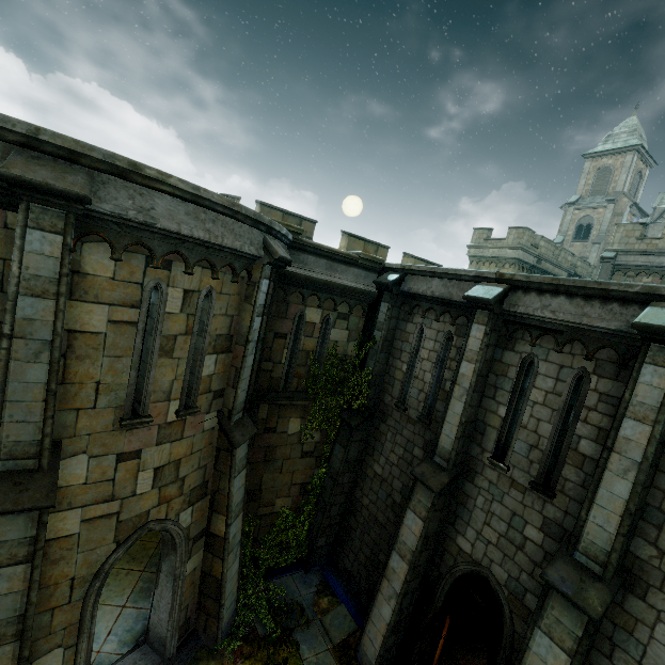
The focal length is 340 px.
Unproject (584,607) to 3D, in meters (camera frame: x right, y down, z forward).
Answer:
(3.96, 4.32, 5.34)

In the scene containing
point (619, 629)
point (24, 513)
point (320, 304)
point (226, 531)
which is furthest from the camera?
point (320, 304)

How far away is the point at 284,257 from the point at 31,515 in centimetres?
607

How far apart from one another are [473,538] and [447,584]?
4.49 feet

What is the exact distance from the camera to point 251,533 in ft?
33.9

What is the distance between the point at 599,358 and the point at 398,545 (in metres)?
6.28

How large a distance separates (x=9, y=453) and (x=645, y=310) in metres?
9.89

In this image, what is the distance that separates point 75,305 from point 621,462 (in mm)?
8963

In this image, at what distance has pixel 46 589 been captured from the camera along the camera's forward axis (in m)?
5.69

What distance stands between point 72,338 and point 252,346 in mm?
3538

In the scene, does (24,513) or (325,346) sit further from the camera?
(325,346)

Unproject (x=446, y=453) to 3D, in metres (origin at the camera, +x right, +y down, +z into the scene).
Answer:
(2.77, 2.92, 8.26)

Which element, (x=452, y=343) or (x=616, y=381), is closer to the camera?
(x=616, y=381)

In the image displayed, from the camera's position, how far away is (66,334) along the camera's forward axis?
5200 mm

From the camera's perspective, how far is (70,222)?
184 inches

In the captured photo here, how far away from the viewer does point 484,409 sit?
26.6ft

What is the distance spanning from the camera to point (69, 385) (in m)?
5.38

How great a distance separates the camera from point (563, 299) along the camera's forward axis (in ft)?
22.2

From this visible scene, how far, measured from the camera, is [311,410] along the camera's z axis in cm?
1073

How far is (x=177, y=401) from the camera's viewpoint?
673cm

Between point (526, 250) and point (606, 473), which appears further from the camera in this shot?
point (526, 250)

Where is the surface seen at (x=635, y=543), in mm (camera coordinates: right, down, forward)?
(5008, 3490, 5611)

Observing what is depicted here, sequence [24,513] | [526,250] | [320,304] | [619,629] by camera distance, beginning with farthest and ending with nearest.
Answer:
[526,250]
[320,304]
[619,629]
[24,513]
